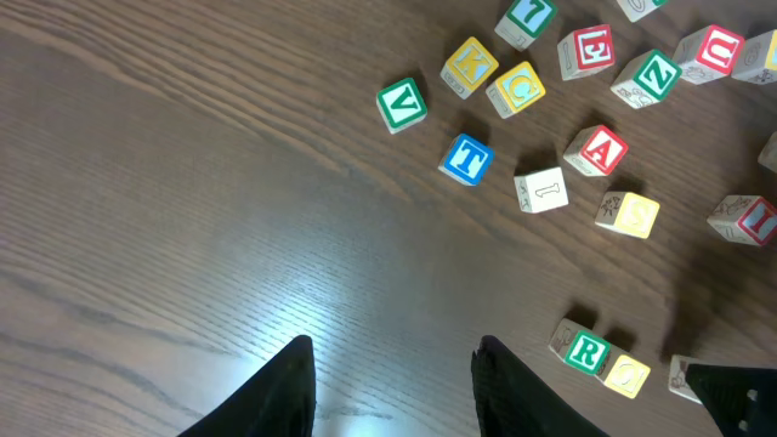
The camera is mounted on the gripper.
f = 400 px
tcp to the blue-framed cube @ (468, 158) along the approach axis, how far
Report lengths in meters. Looks like 0.219 m.
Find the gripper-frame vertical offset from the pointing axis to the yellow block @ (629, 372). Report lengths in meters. The gripper should go 0.181 m down.
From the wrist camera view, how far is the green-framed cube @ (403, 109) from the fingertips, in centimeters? I'd put it at 23.2 cm.
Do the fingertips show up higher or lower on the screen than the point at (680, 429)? The fingertips are higher in the photo.
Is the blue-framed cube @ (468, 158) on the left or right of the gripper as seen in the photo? It's right for the blue-framed cube @ (468, 158).
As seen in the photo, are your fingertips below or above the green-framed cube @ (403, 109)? The fingertips appear below the green-framed cube @ (403, 109) in the photo.
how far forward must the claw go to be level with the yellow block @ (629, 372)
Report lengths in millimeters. Close to 162 mm.
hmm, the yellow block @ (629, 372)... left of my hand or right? Right, judging by the image.
